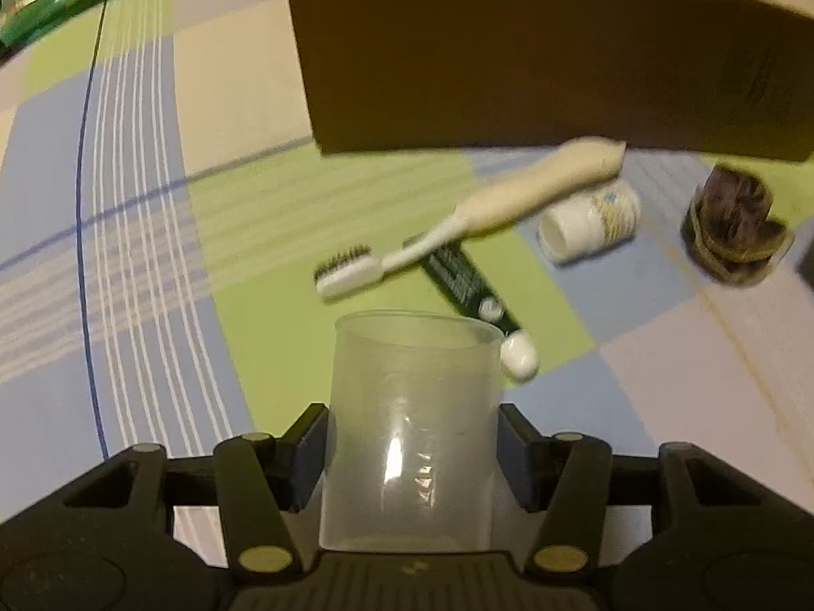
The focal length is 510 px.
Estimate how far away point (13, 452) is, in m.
0.184
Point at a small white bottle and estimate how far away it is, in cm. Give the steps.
Pixel: (589, 222)
Edges: (579, 193), (599, 250)
Span in the image = sqrt((599 - 579)**2 + (250 - 193)**2) = 60 px
Actual span ~ 2.8 cm
Distance = focal length * actual span / span in the image = 510 * 2.8 / 60 = 23.8 cm
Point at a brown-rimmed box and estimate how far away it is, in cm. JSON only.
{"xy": [469, 2], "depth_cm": 18.2}
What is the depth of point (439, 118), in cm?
24.6
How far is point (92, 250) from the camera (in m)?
0.238
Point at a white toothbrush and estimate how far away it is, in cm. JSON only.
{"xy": [581, 161], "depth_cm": 24.1}
